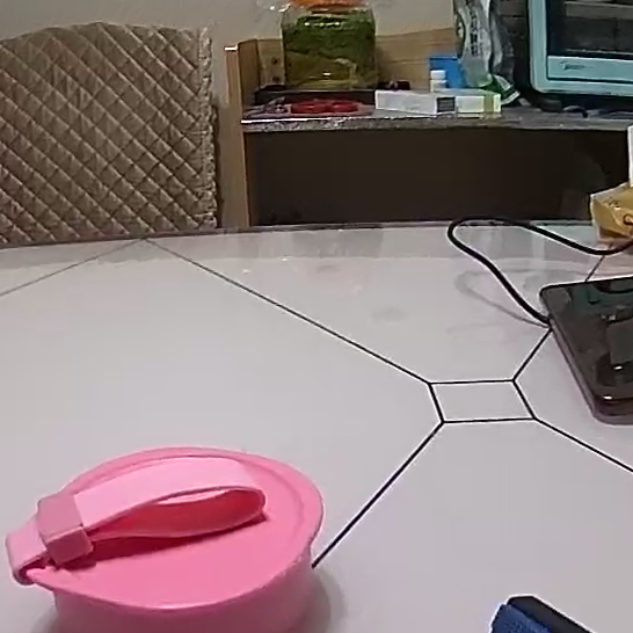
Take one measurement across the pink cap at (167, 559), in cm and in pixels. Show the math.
True size ~ 9.5 cm
Edges: (7, 540), (313, 577)
Size in pixels = sqrt((313 - 7)**2 + (577 - 540)**2) = 308 px
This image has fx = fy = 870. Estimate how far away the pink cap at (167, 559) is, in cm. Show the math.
Distance from the camera = focal length * true size / size in pixels = 870 * 9.5 / 308 = 26.8 cm
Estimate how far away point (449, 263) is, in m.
0.625
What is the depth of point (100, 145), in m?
1.361
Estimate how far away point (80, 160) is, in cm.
137.0
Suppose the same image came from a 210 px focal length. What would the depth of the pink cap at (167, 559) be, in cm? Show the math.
Distance from the camera = focal length * true size / size in pixels = 210 * 9.5 / 308 = 6.5 cm
